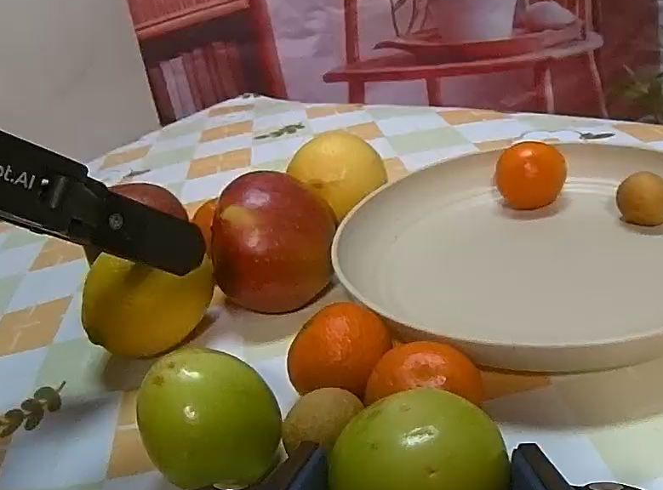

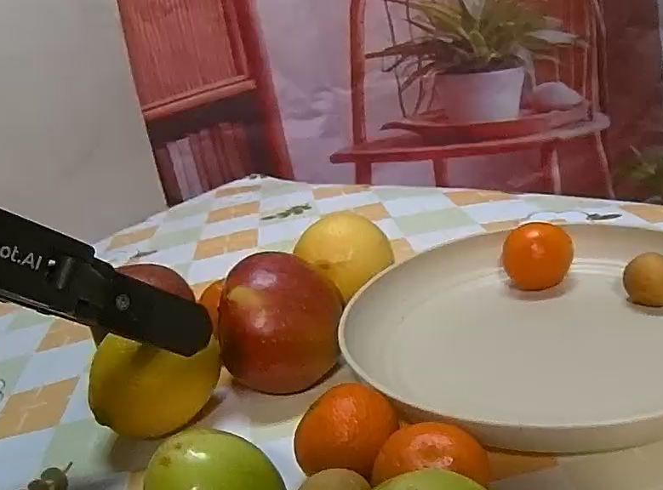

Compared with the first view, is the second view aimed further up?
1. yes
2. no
1
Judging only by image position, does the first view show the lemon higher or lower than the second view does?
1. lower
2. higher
2
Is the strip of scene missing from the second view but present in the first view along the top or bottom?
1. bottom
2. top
1
